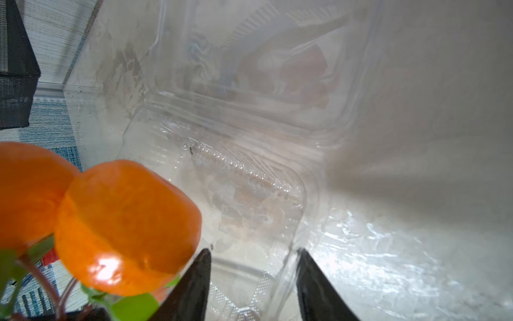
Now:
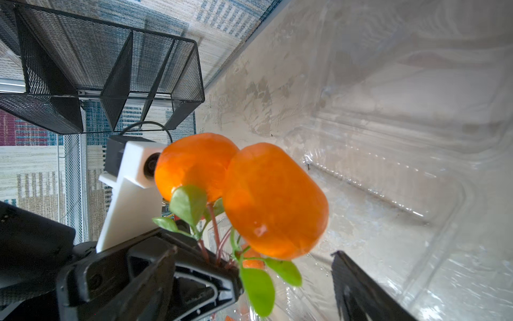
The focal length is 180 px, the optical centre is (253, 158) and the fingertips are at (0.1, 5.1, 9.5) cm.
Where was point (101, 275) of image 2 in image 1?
out of view
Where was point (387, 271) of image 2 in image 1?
[274, 259]
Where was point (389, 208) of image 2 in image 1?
[270, 188]
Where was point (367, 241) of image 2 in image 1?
[256, 230]
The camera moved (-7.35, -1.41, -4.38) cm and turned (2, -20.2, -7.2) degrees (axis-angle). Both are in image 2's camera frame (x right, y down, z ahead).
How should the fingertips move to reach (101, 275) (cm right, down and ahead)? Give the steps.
Match in image 1: out of view, so can't triangulate
Depth by eye ≈ 11.8 cm
Right of the camera ≈ -10.0 cm
Down from the camera ≈ 7.1 cm
Offset = (right, down, depth) - fingertips = (-10.0, 7.1, 11.8) - (0.1, 5.1, 9.5) = (-10.1, 2.0, 2.3) cm
Between the fingers? no
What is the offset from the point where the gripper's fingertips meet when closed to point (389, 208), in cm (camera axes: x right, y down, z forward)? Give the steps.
Match in image 1: (270, 188)
Lens distortion: small
Corrected for the turn = (270, 188) rotated by (-2, 20.2, 7.2) degrees = (334, 204)
Disparity in x = 334 - 389 = -55 px
Pixels from centre = 334 - 253 = 81 px
Depth = (focal length × move right - pixels from centre × move ahead) / disparity = (180 × (-7.35) - 81 × (-4.38)) / (-55) = (-1323 - (-354.78)) / (-55) = -968.22 / (-55) = 17.6 cm
Right of the camera ≈ 13.3 cm
Down from the camera ≈ 4.5 cm
Offset = (right, down, depth) - fingertips = (13.3, 4.5, 17.6) - (0.1, 5.1, 9.5) = (13.2, -0.6, 8.1) cm
Between the fingers? no
